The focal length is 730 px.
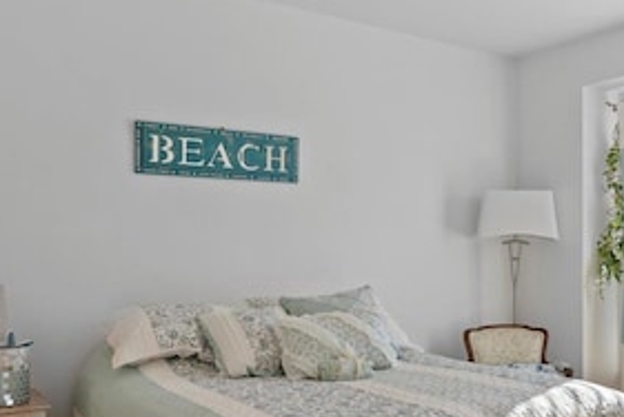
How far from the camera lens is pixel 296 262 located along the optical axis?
3.98m

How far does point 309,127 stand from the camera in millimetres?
4079

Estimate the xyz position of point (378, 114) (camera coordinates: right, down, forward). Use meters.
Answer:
(0.41, -0.55, 4.30)

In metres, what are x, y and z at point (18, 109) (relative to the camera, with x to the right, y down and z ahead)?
(-1.20, -0.41, 3.42)

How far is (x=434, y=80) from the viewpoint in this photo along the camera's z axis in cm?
451

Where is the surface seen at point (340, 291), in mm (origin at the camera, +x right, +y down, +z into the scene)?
(175, 464, 4068)

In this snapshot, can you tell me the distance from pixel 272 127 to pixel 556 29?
1760 millimetres

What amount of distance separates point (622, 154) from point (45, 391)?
3275mm

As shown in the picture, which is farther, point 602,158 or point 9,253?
point 602,158

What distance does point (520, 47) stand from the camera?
15.0ft

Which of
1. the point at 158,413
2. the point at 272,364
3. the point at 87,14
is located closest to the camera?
the point at 158,413

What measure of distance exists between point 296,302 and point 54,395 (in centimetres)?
110

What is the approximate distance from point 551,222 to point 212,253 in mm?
1961

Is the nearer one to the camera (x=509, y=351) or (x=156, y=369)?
(x=156, y=369)

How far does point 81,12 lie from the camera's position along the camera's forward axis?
357 cm

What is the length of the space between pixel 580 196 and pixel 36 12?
300cm

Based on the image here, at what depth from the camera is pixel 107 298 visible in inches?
139

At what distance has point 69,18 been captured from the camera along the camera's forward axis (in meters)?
3.54

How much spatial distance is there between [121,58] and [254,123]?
2.24 ft

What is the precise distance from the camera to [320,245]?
4.06 meters

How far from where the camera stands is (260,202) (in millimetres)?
3911

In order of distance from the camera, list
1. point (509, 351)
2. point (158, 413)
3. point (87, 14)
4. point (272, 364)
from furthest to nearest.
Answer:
point (509, 351) > point (87, 14) > point (272, 364) > point (158, 413)

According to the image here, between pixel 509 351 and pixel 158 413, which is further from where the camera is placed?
pixel 509 351
